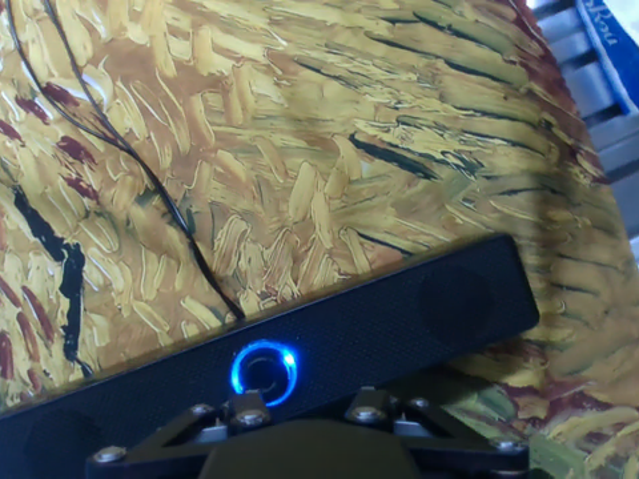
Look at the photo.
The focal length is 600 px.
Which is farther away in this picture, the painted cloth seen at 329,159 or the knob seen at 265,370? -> the painted cloth
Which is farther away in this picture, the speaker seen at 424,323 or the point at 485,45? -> the point at 485,45
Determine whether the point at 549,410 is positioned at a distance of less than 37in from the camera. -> yes
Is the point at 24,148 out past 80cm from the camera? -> no
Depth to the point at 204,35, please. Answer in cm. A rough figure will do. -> about 38cm
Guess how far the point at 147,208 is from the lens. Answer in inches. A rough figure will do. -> about 15in
